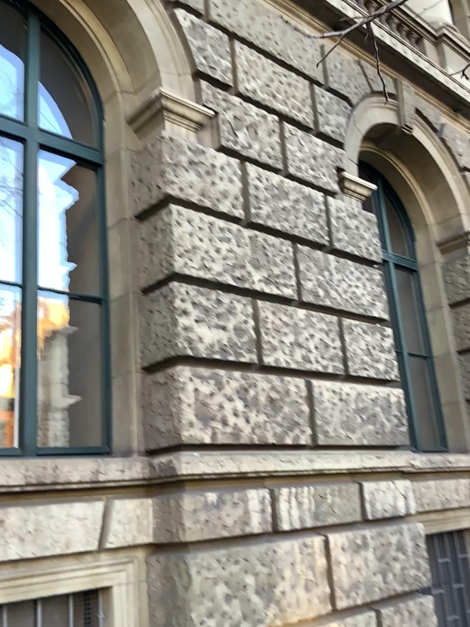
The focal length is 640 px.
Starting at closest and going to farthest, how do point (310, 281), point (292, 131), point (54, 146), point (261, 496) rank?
point (261, 496)
point (54, 146)
point (310, 281)
point (292, 131)

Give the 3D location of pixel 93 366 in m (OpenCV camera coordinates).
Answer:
(-1.04, 0.39, 4.71)

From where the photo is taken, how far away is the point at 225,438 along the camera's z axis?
3.72 m

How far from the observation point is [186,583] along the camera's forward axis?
3.38 meters

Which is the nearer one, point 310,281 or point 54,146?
point 54,146

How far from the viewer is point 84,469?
337 cm

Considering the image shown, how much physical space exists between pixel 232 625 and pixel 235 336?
165 centimetres

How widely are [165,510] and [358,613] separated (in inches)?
60.5

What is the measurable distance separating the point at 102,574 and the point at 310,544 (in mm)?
1302

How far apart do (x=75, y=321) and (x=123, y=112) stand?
1516 millimetres

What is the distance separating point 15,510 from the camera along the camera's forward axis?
3130 mm

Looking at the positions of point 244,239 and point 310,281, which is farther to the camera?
point 310,281

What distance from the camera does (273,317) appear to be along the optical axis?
14.1 ft

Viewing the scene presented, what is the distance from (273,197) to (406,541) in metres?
2.69

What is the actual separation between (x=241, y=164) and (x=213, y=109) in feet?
1.37

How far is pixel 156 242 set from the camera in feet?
13.0

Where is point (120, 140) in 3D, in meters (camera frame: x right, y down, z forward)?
(-0.78, -1.17, 4.39)

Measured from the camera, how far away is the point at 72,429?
15.6 ft

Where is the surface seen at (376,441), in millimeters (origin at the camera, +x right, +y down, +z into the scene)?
(1047, 947, 4696)

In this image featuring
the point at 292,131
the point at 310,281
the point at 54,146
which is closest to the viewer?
the point at 54,146

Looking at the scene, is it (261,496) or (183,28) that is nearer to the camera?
(261,496)

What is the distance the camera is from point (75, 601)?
337 cm

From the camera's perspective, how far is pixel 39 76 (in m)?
4.32
